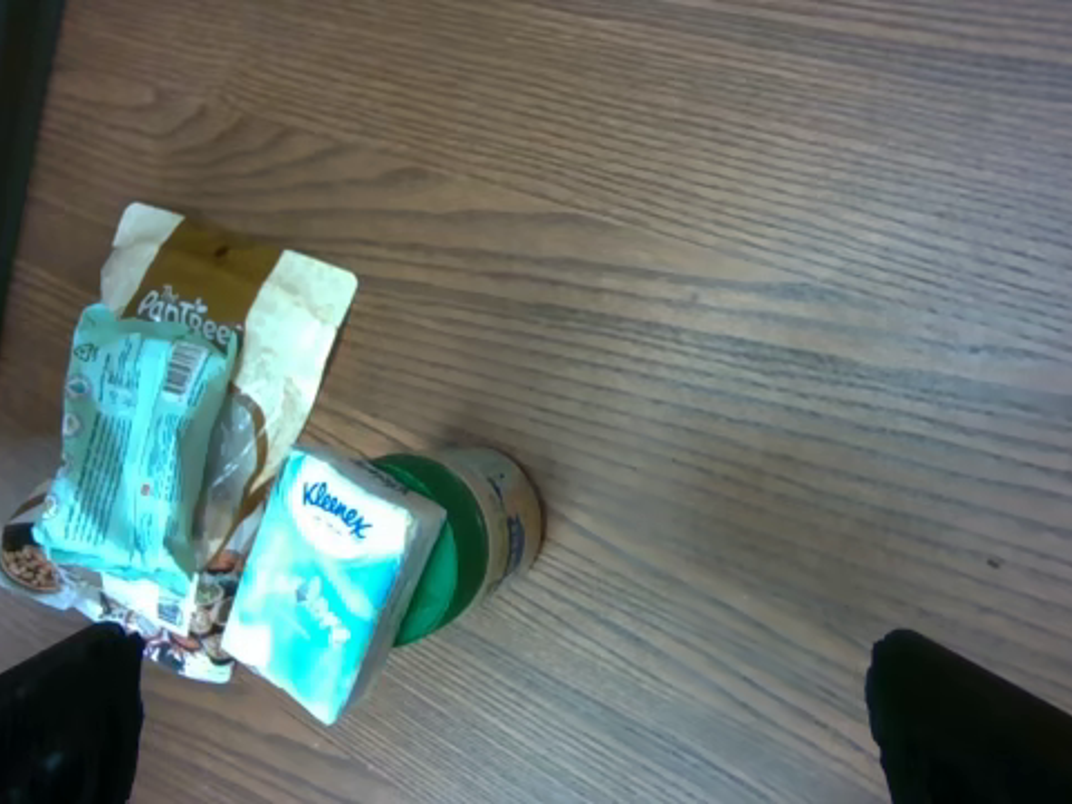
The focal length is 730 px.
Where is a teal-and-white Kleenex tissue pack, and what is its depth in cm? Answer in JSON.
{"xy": [347, 532], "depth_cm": 22.3}
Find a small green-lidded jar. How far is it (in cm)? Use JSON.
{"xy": [472, 481], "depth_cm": 27.1}
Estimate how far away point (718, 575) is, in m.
0.290
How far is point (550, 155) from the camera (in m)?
0.315
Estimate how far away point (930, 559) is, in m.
0.261
